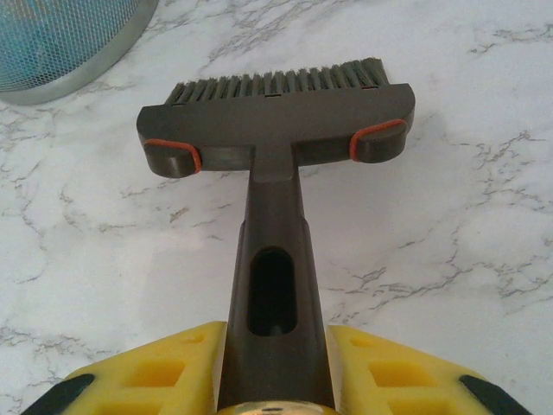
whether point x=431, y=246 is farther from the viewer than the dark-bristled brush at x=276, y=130 yes
